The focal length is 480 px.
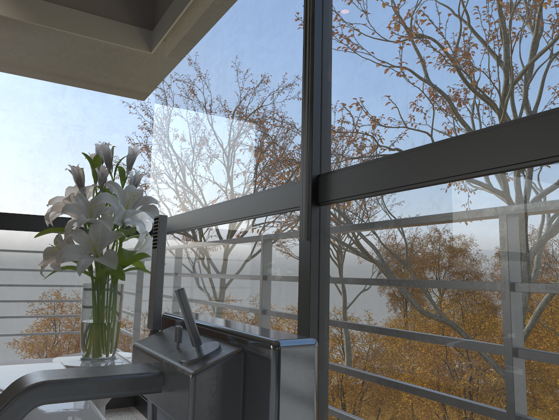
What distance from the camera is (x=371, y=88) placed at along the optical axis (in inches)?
118

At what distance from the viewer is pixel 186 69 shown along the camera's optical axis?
15.3ft

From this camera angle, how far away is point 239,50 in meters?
3.95

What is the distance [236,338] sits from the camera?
1.95ft

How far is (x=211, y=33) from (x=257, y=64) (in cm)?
87

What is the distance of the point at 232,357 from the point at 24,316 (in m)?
8.37

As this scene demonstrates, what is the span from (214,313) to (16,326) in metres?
16.2

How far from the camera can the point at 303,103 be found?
1.49 meters

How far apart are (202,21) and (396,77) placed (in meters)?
4.57

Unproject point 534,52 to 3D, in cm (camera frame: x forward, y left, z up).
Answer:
(1268, -668, 398)

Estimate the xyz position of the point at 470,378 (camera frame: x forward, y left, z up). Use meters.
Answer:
(30.66, -12.12, -10.97)

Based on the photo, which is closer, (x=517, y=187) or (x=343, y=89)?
(x=343, y=89)

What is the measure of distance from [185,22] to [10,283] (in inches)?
166

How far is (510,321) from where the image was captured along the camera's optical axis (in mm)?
3594

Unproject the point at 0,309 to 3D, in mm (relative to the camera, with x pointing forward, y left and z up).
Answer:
(4407, 2542, -951)

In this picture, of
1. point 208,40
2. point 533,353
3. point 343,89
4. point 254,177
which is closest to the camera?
point 343,89

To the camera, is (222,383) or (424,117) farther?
(424,117)

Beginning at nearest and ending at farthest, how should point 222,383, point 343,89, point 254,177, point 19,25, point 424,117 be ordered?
point 222,383 < point 343,89 < point 19,25 < point 424,117 < point 254,177

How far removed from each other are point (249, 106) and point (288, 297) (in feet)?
5.02

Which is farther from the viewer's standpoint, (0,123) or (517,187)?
(517,187)

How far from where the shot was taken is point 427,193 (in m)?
2.68

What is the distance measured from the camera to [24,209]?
4.81m

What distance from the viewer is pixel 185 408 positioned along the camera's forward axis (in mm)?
540
